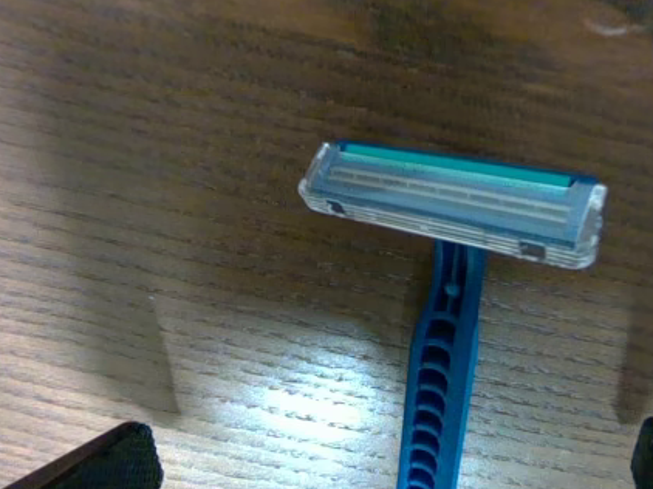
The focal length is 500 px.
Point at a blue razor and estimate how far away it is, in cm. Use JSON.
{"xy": [514, 211], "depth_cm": 6.7}
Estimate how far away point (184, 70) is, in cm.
8.2
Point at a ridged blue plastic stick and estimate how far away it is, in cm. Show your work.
Position in the image: (446, 336)
Edges: (407, 392), (469, 398)
Apparent size = √((469 - 407)² + (398 - 392)²) = 62 px
Real size ≈ 1.2 cm
Depth = focal length × real size / apparent size = 500 × 1.2 / 62 = 9.7 cm
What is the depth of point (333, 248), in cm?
9.2
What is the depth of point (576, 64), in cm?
8.0
